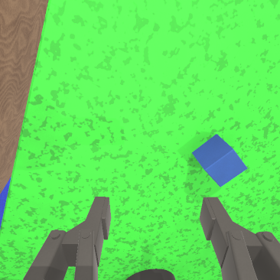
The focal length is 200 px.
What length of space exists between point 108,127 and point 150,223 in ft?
0.474

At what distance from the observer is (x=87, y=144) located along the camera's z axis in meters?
0.188

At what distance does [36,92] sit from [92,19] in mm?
70

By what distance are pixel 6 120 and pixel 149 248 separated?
14.97 inches

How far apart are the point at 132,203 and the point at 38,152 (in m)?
0.117

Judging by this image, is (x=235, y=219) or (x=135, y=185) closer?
(x=135, y=185)

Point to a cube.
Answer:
(219, 160)

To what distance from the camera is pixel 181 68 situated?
168 millimetres

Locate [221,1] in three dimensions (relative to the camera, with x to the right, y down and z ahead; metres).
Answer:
(0.060, -0.102, 0.149)

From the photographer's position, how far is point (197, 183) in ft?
0.771

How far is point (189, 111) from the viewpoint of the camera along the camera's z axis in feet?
0.617

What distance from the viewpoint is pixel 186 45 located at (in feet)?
0.524

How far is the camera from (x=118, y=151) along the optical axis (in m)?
0.197

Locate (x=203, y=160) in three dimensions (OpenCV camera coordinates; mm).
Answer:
(61, 20, 193)

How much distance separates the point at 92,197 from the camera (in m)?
0.220

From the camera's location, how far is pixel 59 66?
0.497 ft
